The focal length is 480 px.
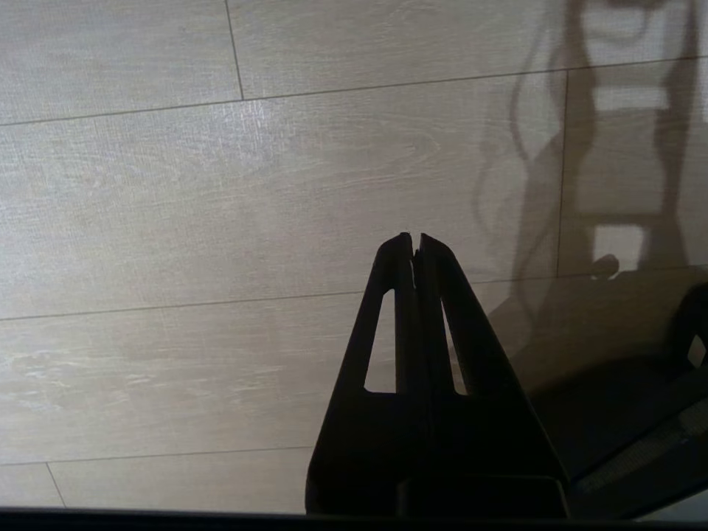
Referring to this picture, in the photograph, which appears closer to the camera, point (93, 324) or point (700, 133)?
point (700, 133)

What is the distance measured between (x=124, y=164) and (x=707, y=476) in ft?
1.687

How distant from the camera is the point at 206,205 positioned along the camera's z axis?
18.56 inches

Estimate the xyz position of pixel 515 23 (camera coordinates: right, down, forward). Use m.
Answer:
(0.136, -0.204, 0.398)

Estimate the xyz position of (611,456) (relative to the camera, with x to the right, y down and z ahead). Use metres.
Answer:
(0.180, 0.134, 0.325)

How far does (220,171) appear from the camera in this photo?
18.05 inches

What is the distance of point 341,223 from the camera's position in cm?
47.1

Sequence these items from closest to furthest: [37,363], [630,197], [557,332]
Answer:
[630,197], [557,332], [37,363]

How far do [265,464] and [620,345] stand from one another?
43.3 centimetres

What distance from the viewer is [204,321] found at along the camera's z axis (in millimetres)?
518

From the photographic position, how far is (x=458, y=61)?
1.352 ft

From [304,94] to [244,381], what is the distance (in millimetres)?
315

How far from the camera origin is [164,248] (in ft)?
1.610

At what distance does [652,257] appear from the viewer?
46.6cm

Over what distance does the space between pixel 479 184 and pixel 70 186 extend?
39.4 cm

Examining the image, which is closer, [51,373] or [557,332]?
[557,332]

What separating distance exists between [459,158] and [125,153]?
1.026ft

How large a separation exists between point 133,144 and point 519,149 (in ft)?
1.177

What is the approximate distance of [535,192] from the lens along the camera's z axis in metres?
0.450

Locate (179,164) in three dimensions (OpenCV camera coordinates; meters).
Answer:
(-0.164, -0.095, 0.458)

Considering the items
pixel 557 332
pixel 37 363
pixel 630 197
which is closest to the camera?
pixel 630 197

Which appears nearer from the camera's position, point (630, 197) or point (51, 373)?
point (630, 197)

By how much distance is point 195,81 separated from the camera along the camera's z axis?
431 mm
